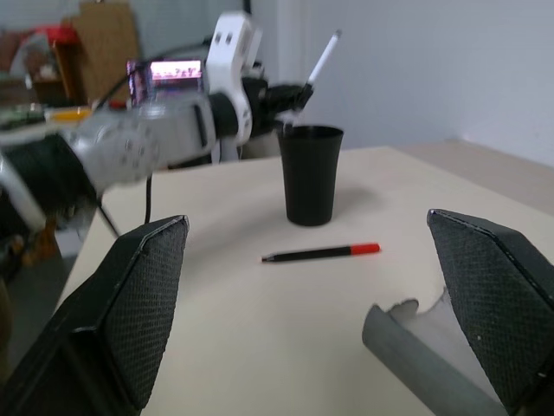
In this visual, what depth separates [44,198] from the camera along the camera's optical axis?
23.3cm

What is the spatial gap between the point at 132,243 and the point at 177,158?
9.31 inches

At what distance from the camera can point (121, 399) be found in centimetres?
6.2

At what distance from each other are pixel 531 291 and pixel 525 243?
0.01 m

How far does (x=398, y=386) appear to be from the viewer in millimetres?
226

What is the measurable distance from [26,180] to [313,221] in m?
0.29

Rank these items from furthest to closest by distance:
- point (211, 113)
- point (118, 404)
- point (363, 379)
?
1. point (211, 113)
2. point (363, 379)
3. point (118, 404)

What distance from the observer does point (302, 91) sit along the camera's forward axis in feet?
1.20

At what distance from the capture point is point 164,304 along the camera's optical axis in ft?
0.26

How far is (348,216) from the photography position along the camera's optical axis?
1.493 feet

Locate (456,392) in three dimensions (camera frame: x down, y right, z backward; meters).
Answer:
(0.108, 0.107, -0.197)

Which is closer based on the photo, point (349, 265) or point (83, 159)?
point (83, 159)

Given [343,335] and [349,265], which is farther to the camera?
[349,265]

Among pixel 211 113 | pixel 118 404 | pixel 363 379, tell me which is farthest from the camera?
pixel 211 113

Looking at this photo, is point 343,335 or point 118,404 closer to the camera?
point 118,404

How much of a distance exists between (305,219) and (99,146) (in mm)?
247

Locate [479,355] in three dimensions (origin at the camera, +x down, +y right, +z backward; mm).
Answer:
(33, 47, -76)

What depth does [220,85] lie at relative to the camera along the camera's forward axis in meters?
0.32

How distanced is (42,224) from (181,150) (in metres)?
0.12

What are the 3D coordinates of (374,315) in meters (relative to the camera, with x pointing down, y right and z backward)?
(0.077, 0.071, -0.240)

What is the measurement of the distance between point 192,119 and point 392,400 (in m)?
0.26

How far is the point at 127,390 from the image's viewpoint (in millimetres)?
62

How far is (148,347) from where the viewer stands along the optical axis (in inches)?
2.75
